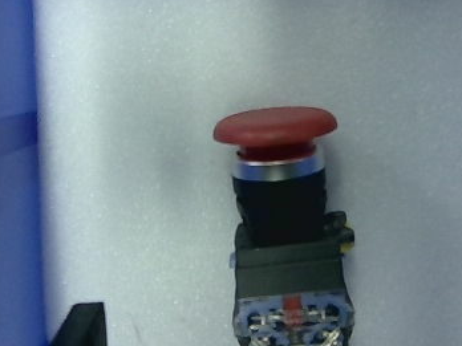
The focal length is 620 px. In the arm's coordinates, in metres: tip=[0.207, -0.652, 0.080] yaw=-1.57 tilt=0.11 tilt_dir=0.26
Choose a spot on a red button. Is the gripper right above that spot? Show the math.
Red button: pixel (282, 236)
Where the gripper would land: (296, 283)
Offset right in the image ≈ -0.004 m
Offset up in the image ≈ 0.014 m
Image right, in the arm's axes = (cos(yaw), sin(yaw)) = (cos(-1.57), sin(-1.57)) = (0.001, -1.000)
Image up, in the arm's axes = (-sin(yaw), cos(yaw)) = (1.000, 0.001)
Move = offset right × image right + offset up × image up = -0.004 × (0.001, -1.000) + 0.014 × (1.000, 0.001) = (0.014, 0.004) m
Target = tip + move = (0.207, -0.652) + (0.014, 0.004) = (0.221, -0.648) m
Length of the move = √(0.014² + 0.004²) = 0.015 m
Lined up (within 0.02 m)? 0.015 < 0.02, so yes
